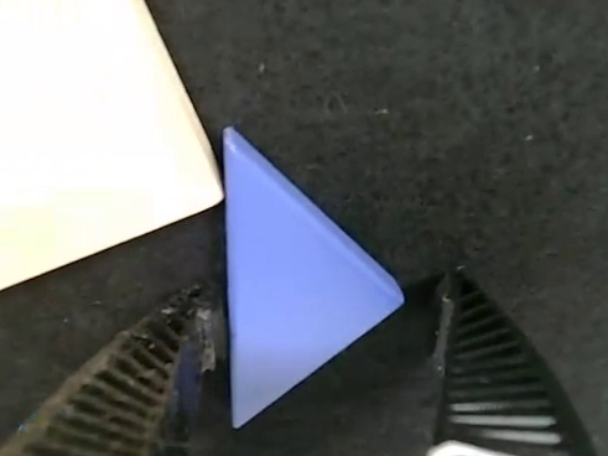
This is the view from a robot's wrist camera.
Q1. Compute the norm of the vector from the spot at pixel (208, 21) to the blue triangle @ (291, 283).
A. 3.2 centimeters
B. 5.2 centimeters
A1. B.

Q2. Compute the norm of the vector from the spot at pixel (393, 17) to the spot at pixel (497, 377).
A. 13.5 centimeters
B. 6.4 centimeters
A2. B.

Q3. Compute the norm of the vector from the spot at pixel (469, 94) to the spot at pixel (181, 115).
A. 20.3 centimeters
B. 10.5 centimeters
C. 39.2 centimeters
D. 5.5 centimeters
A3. D.

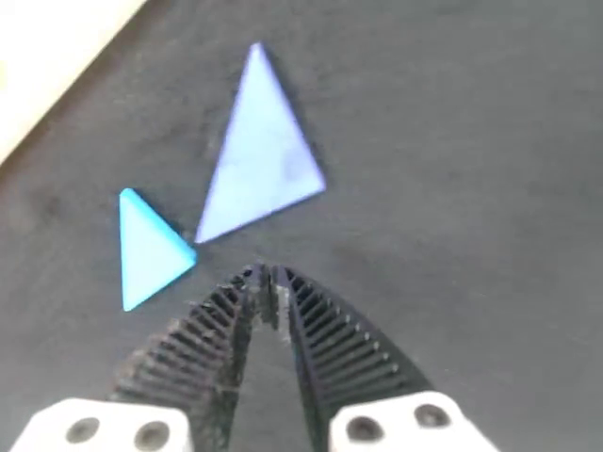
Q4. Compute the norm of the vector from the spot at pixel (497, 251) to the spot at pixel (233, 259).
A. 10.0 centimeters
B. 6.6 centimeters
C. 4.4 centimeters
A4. A.

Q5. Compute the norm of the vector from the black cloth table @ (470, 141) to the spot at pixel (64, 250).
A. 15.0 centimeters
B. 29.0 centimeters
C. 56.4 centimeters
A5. A.

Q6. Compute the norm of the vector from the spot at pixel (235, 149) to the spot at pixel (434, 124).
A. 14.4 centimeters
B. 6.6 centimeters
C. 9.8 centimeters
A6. B.

